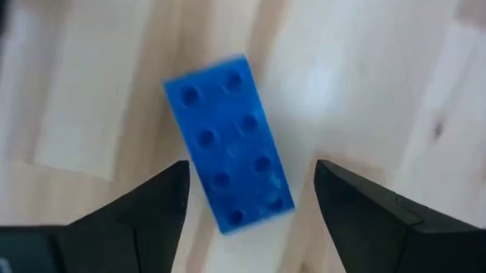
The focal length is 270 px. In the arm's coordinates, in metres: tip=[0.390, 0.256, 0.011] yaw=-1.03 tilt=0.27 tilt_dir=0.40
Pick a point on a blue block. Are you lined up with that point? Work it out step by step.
Blue block: at (228, 142)
Going straight down, the gripper lands at: (253, 172)
Offset right in the image ≈ -0.011 m
Offset up in the image ≈ 0.013 m
Image right, in the arm's axes = (cos(yaw), sin(yaw)) = (cos(-1.03), sin(-1.03)) = (0.515, -0.857)
Image up, in the arm's axes = (-sin(yaw), cos(yaw)) = (0.857, 0.515)
Move = offset right × image right + offset up × image up = -0.011 × (0.515, -0.857) + 0.013 × (0.857, 0.515) = (0.005, 0.016) m
Target = tip + move = (0.390, 0.256) + (0.005, 0.016) = (0.395, 0.272) m
Length of the move = √(0.005² + 0.016²) = 0.017 m
Lined up (within 0.02 m)? 0.017 < 0.02, so yes
